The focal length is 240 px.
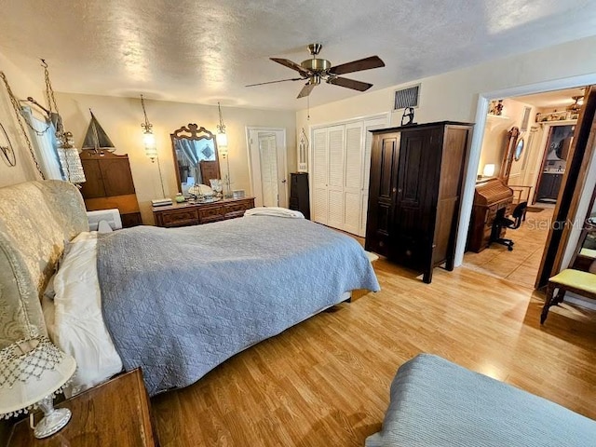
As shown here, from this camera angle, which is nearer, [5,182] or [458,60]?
[5,182]

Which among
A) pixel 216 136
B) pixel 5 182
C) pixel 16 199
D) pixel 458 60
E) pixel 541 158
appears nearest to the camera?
pixel 16 199

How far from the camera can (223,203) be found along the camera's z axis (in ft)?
13.1

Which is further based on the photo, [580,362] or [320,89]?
[320,89]

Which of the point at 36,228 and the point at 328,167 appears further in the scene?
the point at 328,167

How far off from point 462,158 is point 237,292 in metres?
2.79

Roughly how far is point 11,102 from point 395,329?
3.73 m

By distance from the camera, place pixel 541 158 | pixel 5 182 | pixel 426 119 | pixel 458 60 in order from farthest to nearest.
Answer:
pixel 541 158 → pixel 426 119 → pixel 458 60 → pixel 5 182

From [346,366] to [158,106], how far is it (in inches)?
165

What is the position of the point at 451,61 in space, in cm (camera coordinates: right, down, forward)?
(157, -166, 250)

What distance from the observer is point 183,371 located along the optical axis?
4.70ft

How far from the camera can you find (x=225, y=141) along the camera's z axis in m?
4.23

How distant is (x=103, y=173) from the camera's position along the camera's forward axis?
3.30 meters

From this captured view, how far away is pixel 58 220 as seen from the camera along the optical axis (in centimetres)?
184

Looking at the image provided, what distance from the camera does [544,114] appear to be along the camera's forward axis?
527 centimetres

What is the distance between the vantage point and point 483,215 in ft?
11.3

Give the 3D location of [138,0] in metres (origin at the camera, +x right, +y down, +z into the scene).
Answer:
(-0.91, -1.28, 1.40)

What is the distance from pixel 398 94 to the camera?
3369 millimetres

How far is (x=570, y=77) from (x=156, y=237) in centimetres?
376

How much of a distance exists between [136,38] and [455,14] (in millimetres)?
2277

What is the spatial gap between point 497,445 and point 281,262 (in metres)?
1.38

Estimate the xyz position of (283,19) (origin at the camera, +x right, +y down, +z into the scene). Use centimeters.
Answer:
(-10, -136, 162)

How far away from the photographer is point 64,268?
1.42 meters
